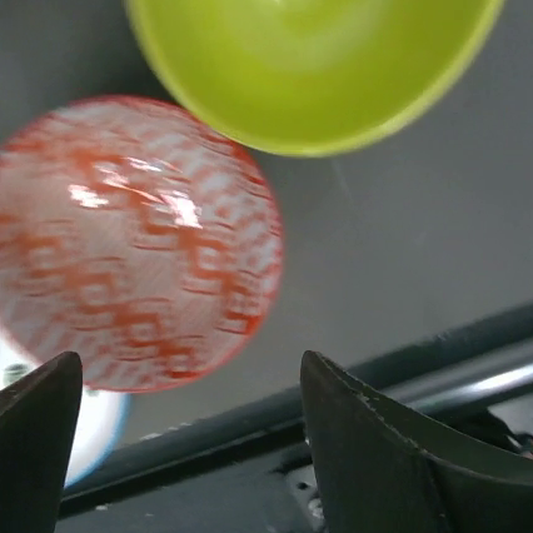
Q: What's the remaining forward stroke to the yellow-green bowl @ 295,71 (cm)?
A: About 11.3 centimetres.
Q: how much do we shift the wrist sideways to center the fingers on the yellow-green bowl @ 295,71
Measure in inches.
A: 1.6 inches right.
